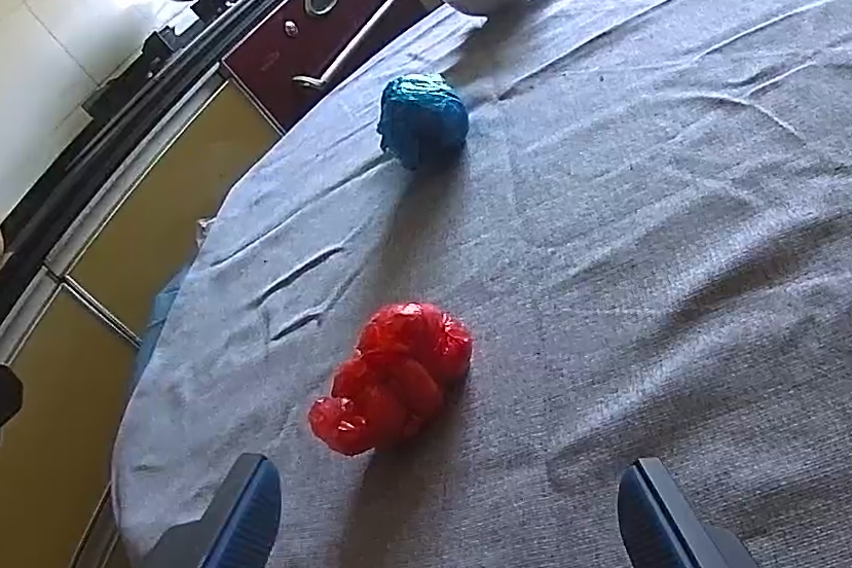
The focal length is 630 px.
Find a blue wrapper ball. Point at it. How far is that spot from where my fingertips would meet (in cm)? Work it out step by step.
Where the fingertips would meet: pixel (447, 471), depth ≈ 12.9 cm
Blue wrapper ball: pixel (422, 111), depth ≈ 43.6 cm
Forward = object depth - fingertip depth = 43.6 - 12.9 = 30.7 cm
Right of the fingertips ≈ -1.5 cm
Down from the fingertips ≈ -16.9 cm
Straight-line distance = sqrt(forward^2 + right^2 + down^2) = sqrt(30.7^2 + (-1.5)^2 + (-16.9)^2) = 35.1 cm
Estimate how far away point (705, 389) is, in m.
0.22
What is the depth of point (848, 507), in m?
0.16
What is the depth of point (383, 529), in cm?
26.7
